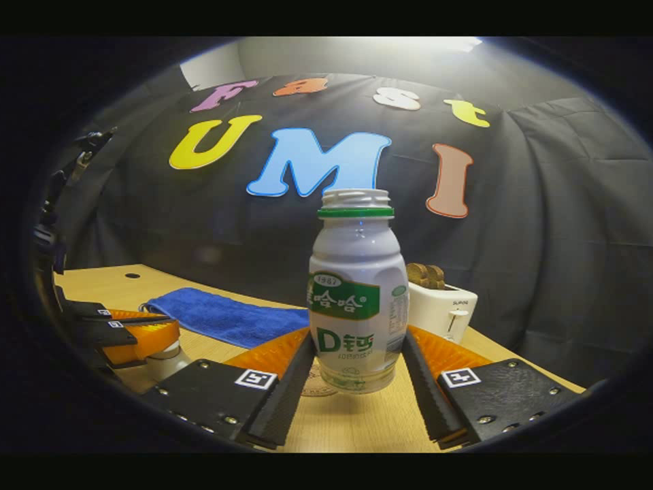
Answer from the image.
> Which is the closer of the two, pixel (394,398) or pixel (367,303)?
Pixel (367,303)
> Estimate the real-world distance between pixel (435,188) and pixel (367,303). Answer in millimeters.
527 mm
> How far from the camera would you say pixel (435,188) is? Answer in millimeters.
490 mm
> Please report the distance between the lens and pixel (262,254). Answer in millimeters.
519 mm
